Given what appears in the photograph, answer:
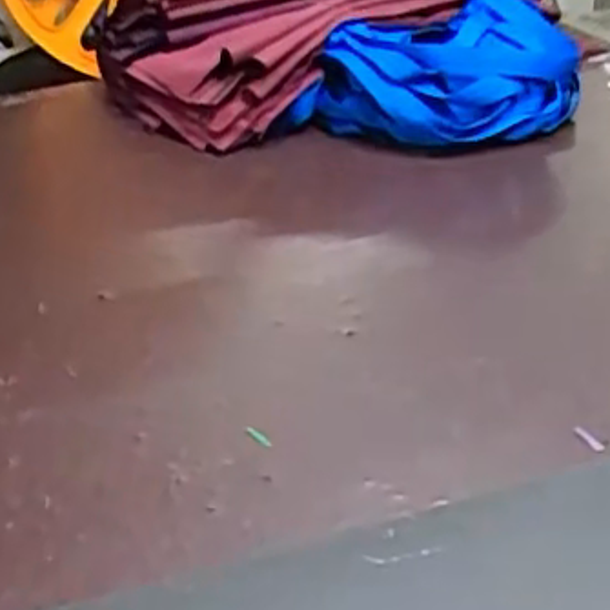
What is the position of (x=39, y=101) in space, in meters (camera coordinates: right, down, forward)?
(-0.345, -0.263, 1.378)

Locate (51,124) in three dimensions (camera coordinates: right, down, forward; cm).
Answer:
(-32.8, -23.3, 137.5)

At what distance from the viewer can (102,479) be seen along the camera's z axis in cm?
64.5

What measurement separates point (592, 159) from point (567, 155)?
44 mm

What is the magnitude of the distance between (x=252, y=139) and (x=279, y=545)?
26.10 inches

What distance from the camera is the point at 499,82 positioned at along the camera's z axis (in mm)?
1088

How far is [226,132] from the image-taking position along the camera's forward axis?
44.88 inches

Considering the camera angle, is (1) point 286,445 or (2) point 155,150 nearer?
(1) point 286,445

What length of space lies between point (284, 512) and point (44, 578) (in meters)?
0.139

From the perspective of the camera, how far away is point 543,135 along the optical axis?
3.721ft

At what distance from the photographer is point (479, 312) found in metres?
0.779

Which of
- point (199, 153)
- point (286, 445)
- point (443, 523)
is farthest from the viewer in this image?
point (199, 153)

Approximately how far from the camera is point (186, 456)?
64.5cm

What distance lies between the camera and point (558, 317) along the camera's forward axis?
0.766m

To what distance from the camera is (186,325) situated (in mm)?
818

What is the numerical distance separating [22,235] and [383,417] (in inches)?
21.85

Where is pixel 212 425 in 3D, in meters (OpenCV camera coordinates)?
(-0.060, 0.078, 0.679)

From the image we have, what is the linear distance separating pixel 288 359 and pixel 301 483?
157 millimetres

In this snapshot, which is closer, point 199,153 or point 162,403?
point 162,403

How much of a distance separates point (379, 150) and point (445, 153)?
6.9cm

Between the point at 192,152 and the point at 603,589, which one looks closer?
the point at 603,589

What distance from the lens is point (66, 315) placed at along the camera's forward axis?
2.840ft

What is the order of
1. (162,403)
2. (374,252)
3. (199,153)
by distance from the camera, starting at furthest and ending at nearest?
(199,153) → (374,252) → (162,403)
